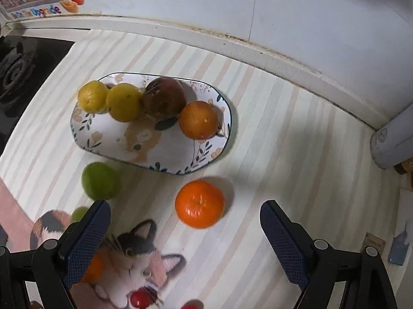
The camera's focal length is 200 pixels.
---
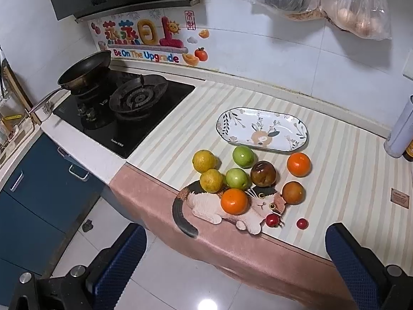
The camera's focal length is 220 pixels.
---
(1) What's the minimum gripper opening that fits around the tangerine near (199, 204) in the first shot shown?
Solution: 6.2 cm
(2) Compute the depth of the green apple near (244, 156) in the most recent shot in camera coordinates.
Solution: 56.6 cm
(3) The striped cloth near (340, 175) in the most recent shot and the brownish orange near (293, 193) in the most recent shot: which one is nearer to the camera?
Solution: The brownish orange
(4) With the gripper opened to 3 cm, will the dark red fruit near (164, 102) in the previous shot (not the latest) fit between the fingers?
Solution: No
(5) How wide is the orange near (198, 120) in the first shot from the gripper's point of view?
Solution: 6.0 cm
